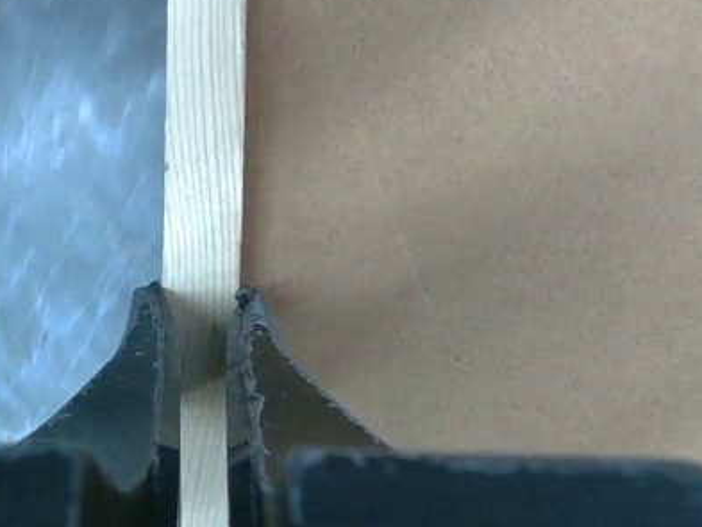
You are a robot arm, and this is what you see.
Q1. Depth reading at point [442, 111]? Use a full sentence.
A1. Judging by eye, point [442, 111] is 0.178 m from the camera.

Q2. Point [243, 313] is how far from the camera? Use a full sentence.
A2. In camera coordinates, point [243, 313] has a depth of 0.130 m.

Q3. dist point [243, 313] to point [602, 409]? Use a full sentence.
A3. A straight line from point [243, 313] to point [602, 409] would be 0.111 m long.

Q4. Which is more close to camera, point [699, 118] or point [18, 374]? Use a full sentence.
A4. Depth-wise, of point [699, 118] and point [18, 374], the nearer is point [699, 118].

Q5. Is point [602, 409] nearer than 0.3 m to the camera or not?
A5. yes

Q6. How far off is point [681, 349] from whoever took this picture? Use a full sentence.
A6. The depth of point [681, 349] is 0.203 m.

